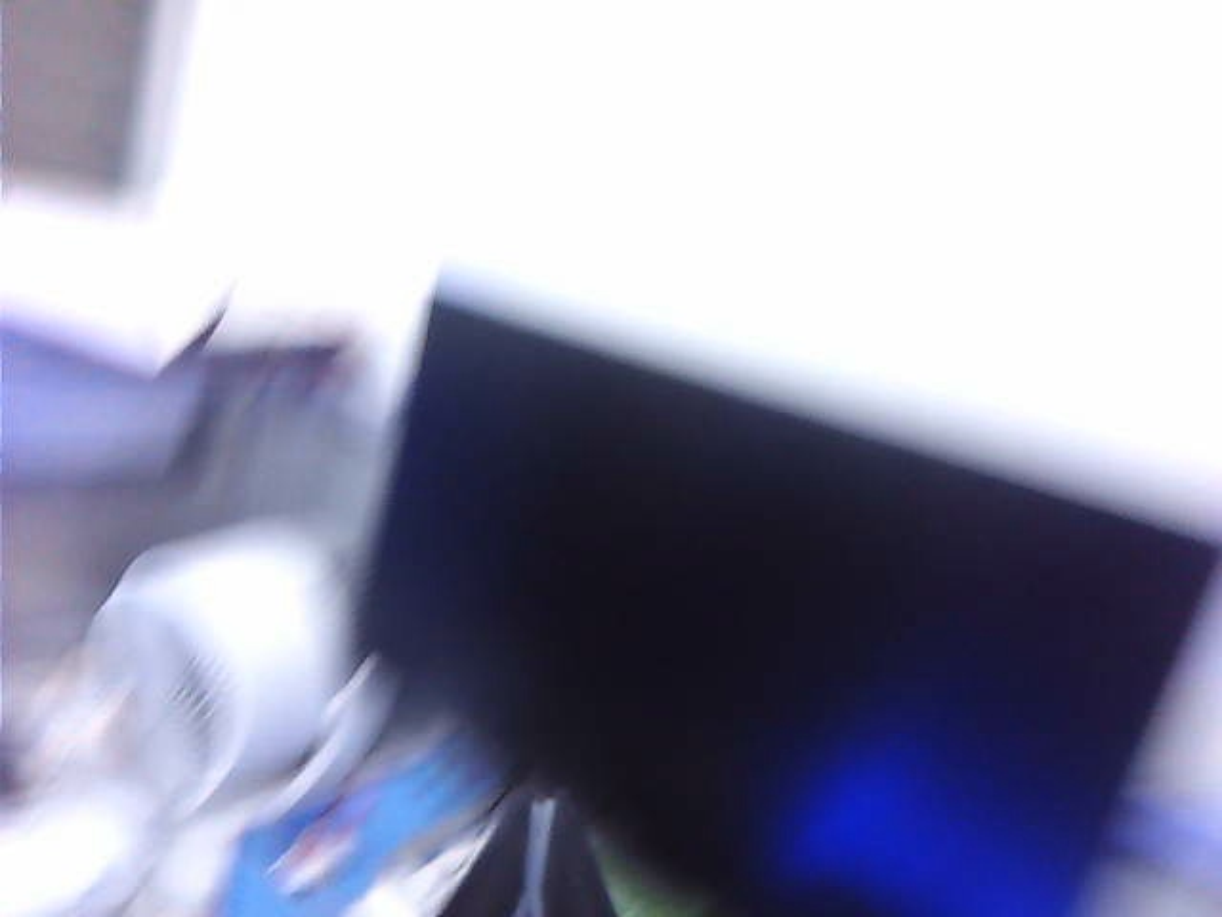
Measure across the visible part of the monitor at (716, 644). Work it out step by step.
Real size ≈ 50.0 cm
Opposite edges: (380, 539), (1125, 774)
Size in pixels = √((1125 - 380)² + (774 - 539)²) = 781 px
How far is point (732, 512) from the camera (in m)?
0.508
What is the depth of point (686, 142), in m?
0.674
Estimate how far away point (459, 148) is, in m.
0.806
